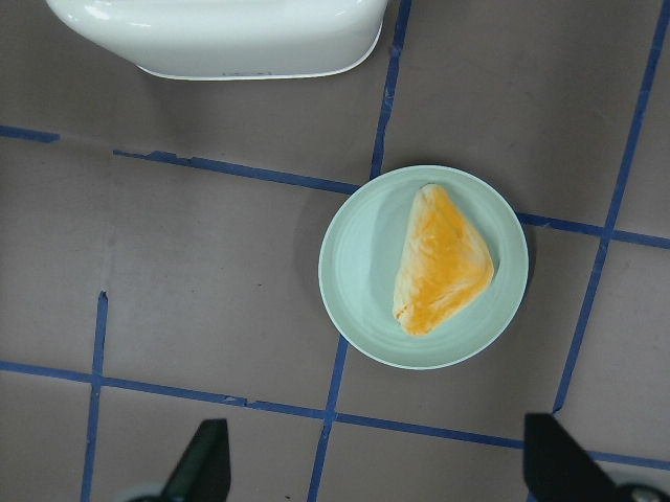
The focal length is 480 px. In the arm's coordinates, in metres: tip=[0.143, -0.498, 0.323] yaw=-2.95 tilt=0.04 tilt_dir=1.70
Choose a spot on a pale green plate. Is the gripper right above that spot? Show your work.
Pale green plate: at (361, 250)
Going straight down, the gripper lands at: (351, 268)
Error right in the picture ~ 0.011 m
Error up in the picture ~ 0.018 m
Picture right, in the arm's axes = (cos(yaw), sin(yaw)) = (cos(-2.95), sin(-2.95)) = (-0.982, -0.190)
Picture up, in the arm's axes = (-sin(yaw), cos(yaw)) = (0.190, -0.982)
Move = error right * picture right + error up * picture up = 0.011 * (-0.982, -0.190) + 0.018 * (0.190, -0.982) = (-0.007, -0.020) m
Target = tip + move = (0.143, -0.498) + (-0.007, -0.020) = (0.136, -0.518) m
Distance to move = sqrt((-0.007)**2 + (-0.020)**2) = 0.021 m
Lined up (within 0.02 m)? 0.021 >= 0.02, so no
